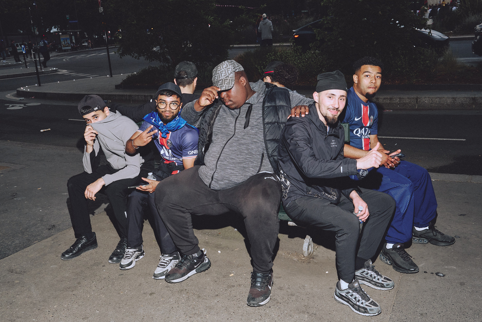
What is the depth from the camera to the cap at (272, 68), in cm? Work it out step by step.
Opposite edges: (264, 74), (278, 61)
Actual span across the line of sight ≈ 14.5 cm
Span in pixels = sqrt((278 - 264)^2 + (74 - 61)^2) = 19 px
Focal length ≈ 470 px
Depth = focal length * actual span / span in pixels = 470 * 14.5 / 19 = 358.7 cm
